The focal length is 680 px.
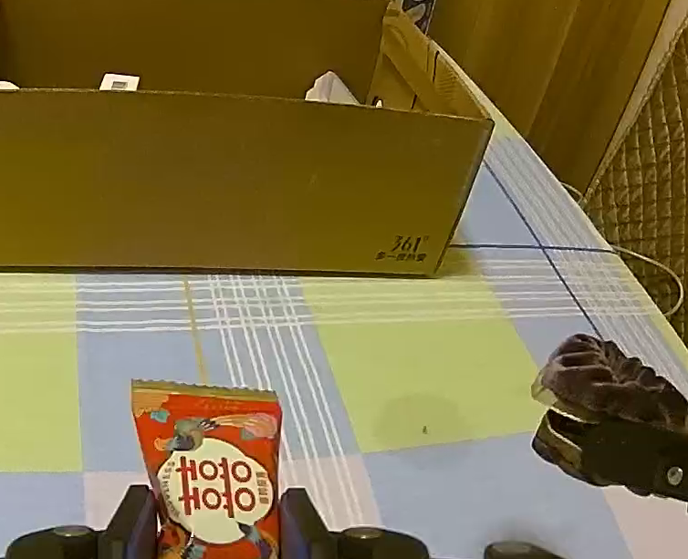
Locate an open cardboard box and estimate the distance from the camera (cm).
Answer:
(202,186), 39.4 cm

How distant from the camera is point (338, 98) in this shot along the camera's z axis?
57.0 cm

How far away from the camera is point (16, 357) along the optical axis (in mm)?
351

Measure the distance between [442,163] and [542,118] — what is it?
76.2 centimetres

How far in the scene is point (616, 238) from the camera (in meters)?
1.081

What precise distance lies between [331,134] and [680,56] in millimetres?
824

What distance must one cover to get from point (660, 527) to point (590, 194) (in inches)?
33.49

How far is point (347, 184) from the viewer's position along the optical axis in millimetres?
418

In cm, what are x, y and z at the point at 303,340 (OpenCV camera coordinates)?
(-2.5, 3.8, 42.1)

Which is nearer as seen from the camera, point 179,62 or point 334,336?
point 334,336

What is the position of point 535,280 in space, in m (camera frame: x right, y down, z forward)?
(0.154, -0.001, 0.532)

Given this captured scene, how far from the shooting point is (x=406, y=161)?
41.8 cm

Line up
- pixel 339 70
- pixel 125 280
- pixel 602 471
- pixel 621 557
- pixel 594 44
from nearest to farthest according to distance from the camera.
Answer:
pixel 602 471 → pixel 621 557 → pixel 125 280 → pixel 339 70 → pixel 594 44

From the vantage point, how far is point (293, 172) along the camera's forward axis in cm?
40.2

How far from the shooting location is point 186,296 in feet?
1.390

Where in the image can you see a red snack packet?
(212, 488)

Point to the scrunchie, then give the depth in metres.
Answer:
(609, 384), 0.210 metres

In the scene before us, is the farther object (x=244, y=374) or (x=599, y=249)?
(x=599, y=249)

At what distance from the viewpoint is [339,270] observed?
0.470 m

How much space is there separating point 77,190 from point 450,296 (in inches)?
10.46
